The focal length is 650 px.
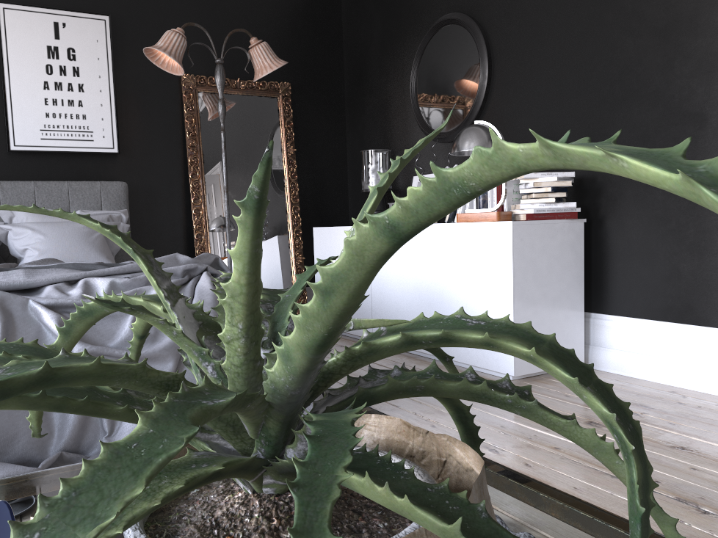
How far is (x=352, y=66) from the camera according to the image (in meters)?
6.08

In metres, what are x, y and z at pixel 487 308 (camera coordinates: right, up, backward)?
(0.72, -0.22, -3.68)

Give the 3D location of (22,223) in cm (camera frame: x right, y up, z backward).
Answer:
(-230, 31, -444)

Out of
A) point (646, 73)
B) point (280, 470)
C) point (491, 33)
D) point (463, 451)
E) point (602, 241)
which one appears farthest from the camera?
point (491, 33)

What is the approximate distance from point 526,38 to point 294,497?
4405 mm

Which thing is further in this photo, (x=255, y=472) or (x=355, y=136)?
(x=355, y=136)

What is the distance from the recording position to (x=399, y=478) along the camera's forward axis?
10.7 inches

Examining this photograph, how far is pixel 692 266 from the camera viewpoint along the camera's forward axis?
3299mm

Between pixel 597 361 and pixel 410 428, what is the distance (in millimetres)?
3643

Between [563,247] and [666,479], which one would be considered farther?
[563,247]

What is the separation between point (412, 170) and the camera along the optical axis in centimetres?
536

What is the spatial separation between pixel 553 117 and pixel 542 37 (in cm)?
51

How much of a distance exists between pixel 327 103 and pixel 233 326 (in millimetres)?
6059

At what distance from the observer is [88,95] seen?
5.06m

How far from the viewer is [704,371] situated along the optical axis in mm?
3238

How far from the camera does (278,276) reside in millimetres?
5784

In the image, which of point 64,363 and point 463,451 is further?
point 463,451

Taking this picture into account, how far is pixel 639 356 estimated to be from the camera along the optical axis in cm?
356

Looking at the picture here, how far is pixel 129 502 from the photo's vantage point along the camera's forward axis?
0.19 meters

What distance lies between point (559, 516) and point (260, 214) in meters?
0.59

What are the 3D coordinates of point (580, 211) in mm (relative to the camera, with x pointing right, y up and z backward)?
(1262, 326, -3728)

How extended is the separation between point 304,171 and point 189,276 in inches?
126

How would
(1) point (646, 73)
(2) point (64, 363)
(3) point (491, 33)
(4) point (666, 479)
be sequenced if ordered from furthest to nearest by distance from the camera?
(3) point (491, 33) > (1) point (646, 73) > (4) point (666, 479) > (2) point (64, 363)
